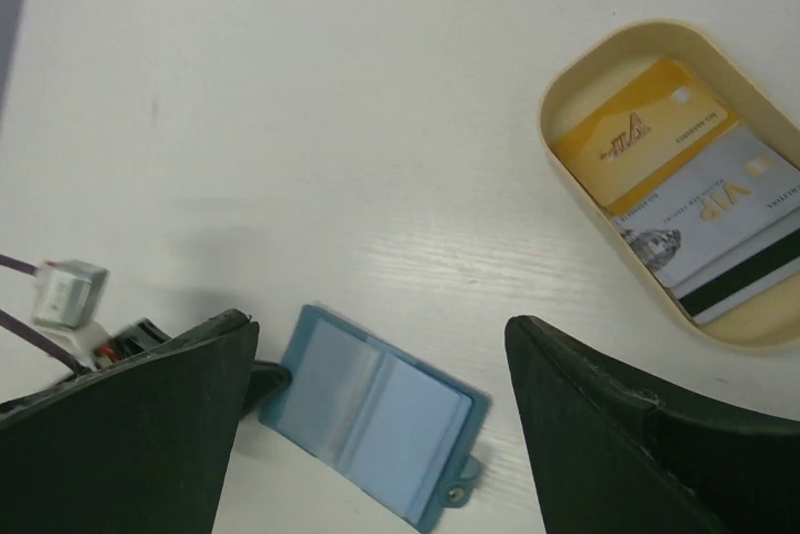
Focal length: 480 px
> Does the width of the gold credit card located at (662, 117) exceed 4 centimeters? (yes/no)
Yes
